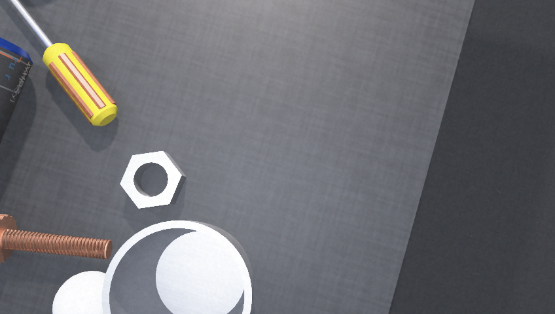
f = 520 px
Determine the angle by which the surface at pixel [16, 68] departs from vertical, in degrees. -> 8
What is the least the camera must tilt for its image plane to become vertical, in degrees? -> 84
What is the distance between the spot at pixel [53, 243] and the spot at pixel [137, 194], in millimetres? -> 56
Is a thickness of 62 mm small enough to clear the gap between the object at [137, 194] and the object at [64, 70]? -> No.
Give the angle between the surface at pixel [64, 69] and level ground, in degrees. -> 8
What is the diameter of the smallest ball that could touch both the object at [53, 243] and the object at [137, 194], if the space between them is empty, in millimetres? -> 25
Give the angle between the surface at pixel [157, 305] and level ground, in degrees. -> 84
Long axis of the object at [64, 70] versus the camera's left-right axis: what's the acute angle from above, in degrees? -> 51
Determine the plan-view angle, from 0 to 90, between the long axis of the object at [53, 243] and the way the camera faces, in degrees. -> 82
